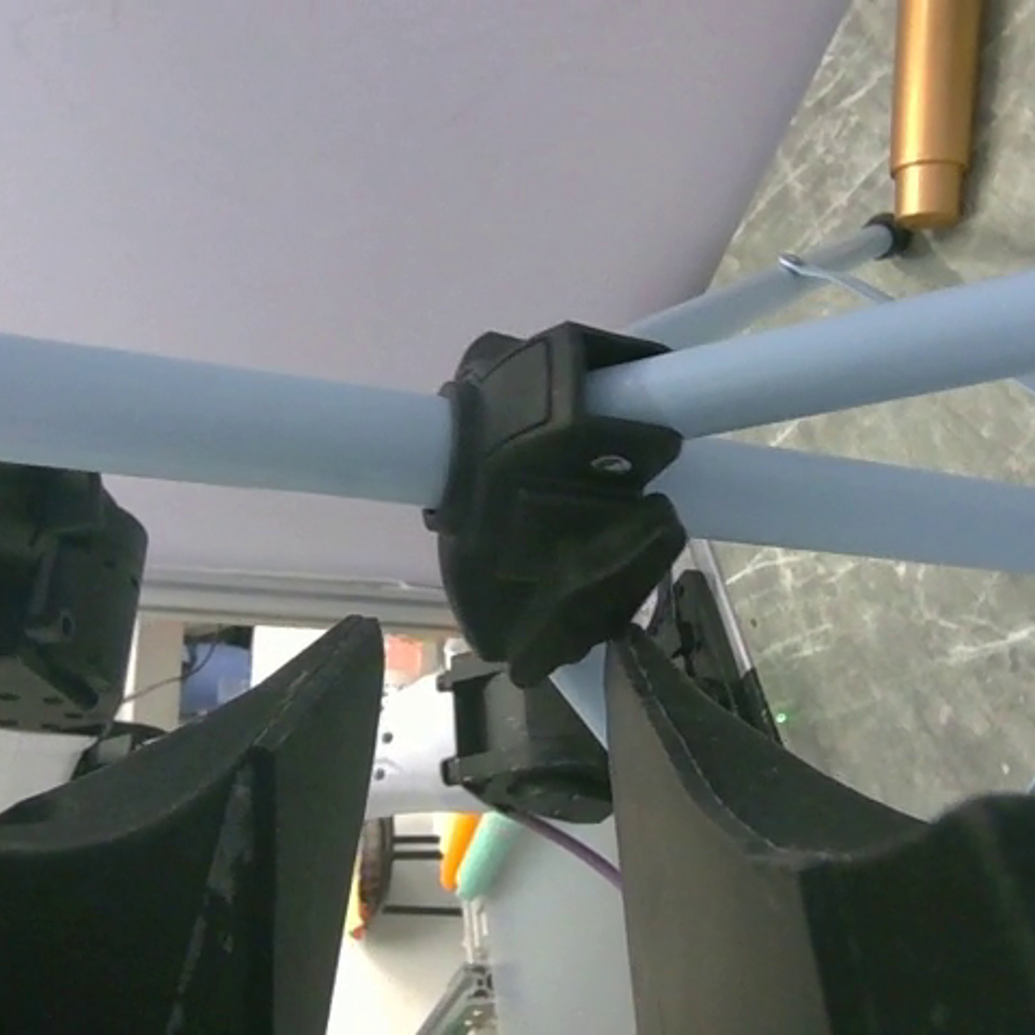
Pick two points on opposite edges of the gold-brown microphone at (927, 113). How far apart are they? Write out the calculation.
True span ≈ 3.0 cm
Opposite edges: (893, 111), (971, 117)
Span in pixels = √((971 - 893)² + (117 - 111)²) = 78 px
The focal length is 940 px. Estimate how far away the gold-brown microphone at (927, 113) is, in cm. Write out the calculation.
Distance from the camera = focal length × true span / span in pixels = 940 × 3.0 / 78 = 36.2 cm
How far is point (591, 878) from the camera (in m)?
0.670
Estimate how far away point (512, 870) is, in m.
0.839
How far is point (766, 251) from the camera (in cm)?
53.4
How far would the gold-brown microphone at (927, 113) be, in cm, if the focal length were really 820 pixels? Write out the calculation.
Distance from the camera = focal length × true span / span in pixels = 820 × 3.0 / 78 = 31.5 cm
